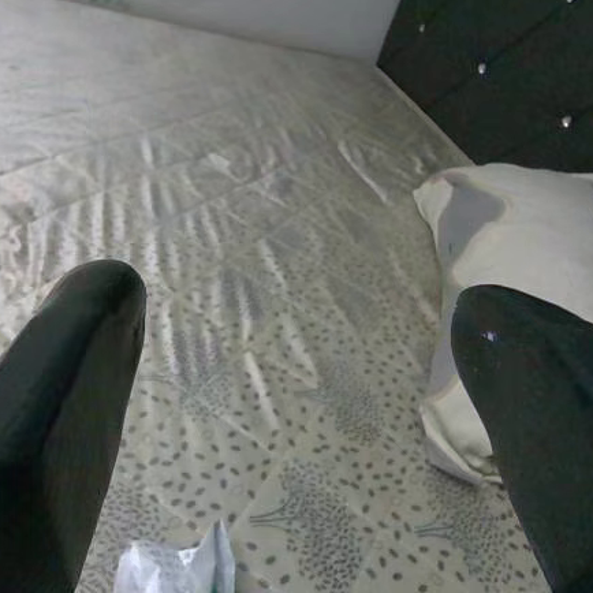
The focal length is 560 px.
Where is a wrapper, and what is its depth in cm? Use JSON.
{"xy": [178, 569], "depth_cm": 36.5}
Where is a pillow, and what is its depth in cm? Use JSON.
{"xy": [548, 267], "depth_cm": 59.3}
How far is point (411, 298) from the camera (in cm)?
73.1
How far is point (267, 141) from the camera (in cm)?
96.6
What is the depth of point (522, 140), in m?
1.052
